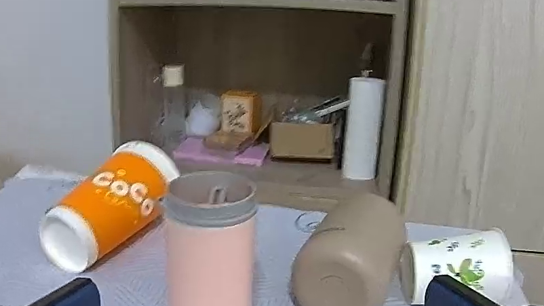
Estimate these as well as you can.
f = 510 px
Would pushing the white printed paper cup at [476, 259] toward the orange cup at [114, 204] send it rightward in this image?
no
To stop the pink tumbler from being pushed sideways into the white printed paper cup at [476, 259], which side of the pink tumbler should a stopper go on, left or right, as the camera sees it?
right
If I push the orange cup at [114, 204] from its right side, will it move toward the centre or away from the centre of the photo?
away from the centre
